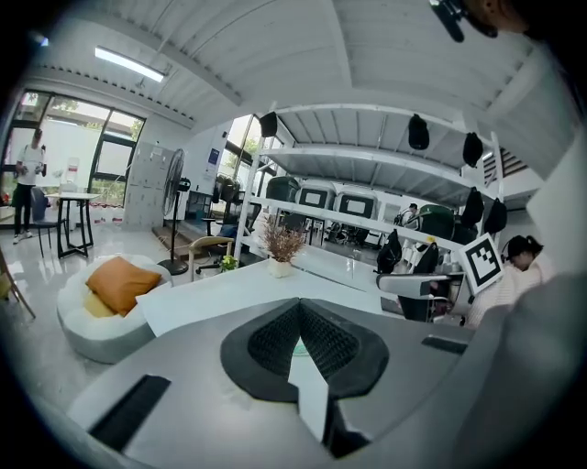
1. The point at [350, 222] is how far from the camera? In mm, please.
Around 811 millimeters
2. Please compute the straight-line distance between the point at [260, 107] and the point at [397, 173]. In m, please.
Around 2.366 meters
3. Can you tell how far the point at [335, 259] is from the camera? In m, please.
Around 1.203 meters
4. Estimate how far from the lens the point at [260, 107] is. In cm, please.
Around 181.7 centimeters
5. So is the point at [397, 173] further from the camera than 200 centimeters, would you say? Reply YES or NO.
NO
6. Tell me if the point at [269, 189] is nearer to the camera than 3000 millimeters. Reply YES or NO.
YES
